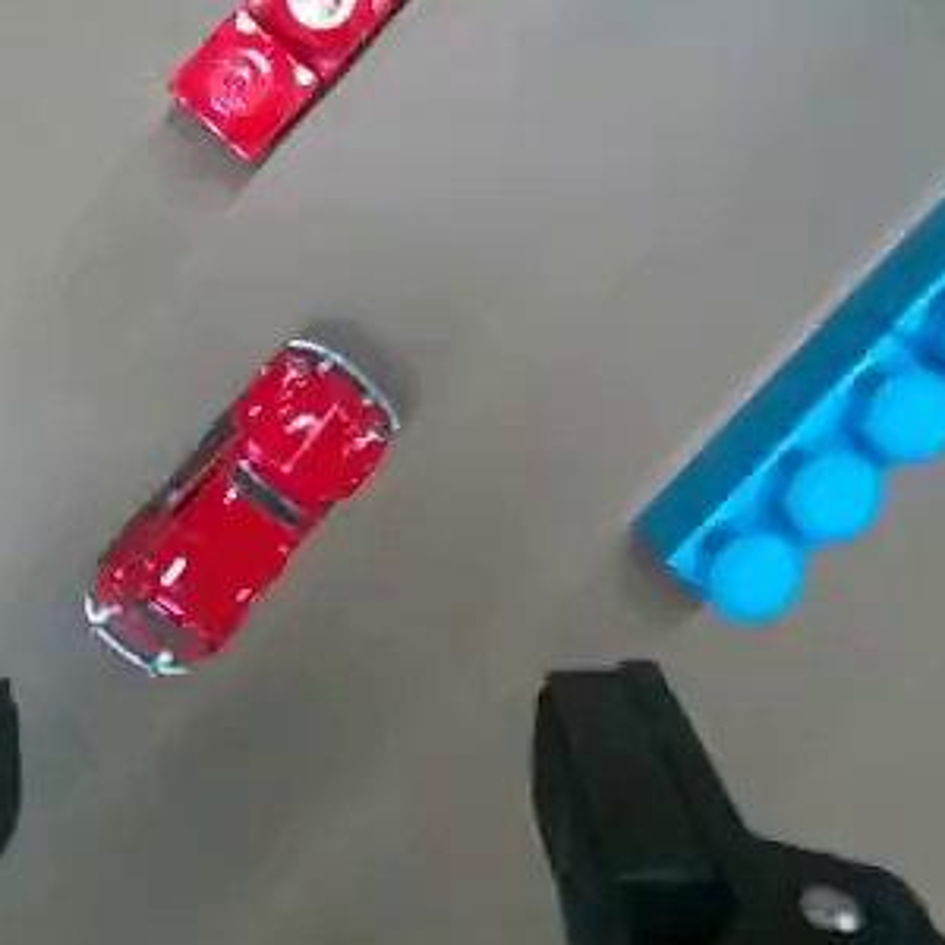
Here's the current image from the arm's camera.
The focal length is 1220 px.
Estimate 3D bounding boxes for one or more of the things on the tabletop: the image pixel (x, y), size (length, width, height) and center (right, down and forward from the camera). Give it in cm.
1. red toy car: [184, 574]; [11.5, 4.4, 3.6]; [-7.3, 1.1, 37.3] cm

